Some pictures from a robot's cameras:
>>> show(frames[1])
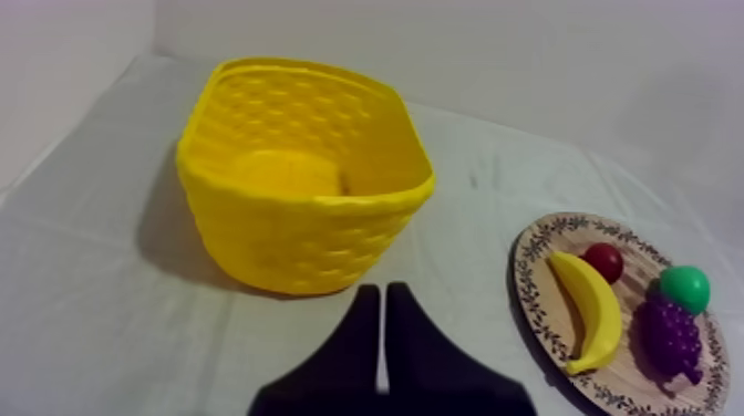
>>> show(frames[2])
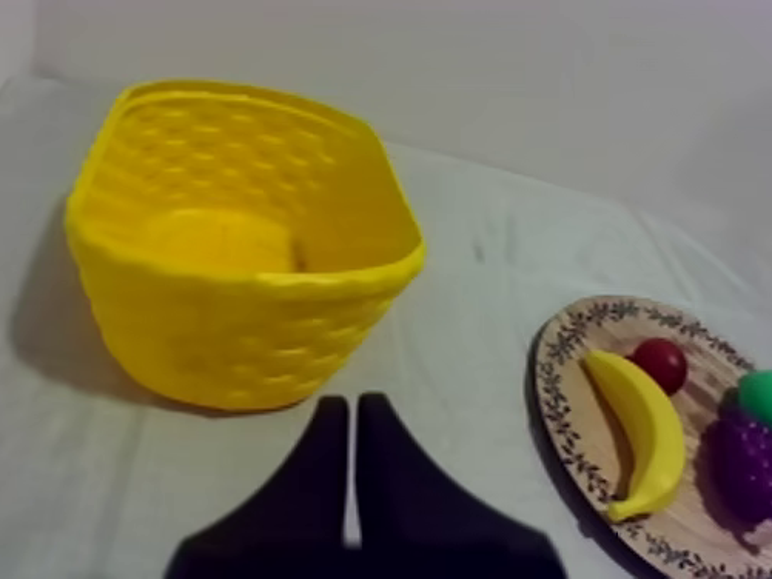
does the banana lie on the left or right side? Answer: right
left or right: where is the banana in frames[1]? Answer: right
